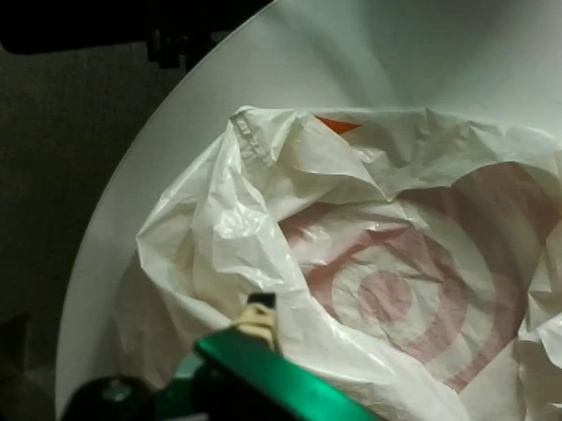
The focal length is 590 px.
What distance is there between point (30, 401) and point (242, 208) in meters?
1.836

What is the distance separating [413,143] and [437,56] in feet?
0.218

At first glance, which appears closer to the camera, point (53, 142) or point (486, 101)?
point (486, 101)

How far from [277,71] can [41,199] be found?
5.068ft

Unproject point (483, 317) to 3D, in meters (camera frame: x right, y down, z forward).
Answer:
(0.163, 0.086, 0.458)

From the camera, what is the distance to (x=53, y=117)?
1.770 metres

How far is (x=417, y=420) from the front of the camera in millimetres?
357

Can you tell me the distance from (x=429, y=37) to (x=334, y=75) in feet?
0.252

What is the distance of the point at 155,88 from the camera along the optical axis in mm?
1652

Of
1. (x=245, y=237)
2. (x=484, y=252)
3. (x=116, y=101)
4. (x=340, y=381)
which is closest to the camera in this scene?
(x=340, y=381)

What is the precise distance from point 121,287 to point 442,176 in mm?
302

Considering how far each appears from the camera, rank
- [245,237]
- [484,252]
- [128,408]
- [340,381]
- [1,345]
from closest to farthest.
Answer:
[128,408], [340,381], [245,237], [484,252], [1,345]

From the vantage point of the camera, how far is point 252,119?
428 millimetres

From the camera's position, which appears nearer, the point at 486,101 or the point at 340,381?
the point at 340,381

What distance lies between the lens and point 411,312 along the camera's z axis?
472mm

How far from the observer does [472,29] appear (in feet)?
1.392

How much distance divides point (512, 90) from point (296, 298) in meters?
0.220

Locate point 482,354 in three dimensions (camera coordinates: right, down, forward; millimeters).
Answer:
(164, 117, 463)

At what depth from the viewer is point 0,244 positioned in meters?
1.912

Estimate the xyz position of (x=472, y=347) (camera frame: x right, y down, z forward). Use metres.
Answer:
(0.156, 0.113, 0.465)

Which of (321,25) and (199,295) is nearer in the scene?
(199,295)

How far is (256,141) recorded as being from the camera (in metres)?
0.431

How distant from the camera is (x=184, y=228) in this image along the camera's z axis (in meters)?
0.413
